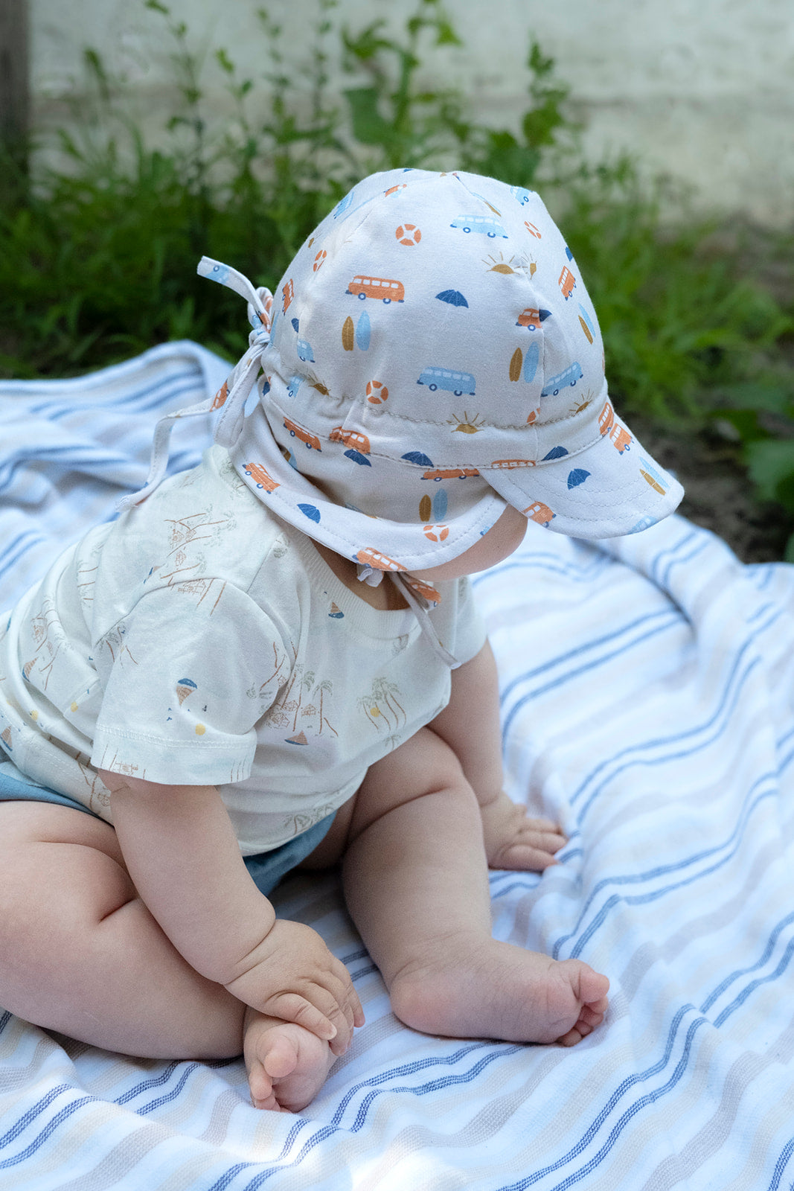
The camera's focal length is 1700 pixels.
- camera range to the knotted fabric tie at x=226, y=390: 87 centimetres
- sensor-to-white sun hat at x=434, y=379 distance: 77 centimetres
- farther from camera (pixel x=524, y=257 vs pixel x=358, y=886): pixel x=358, y=886
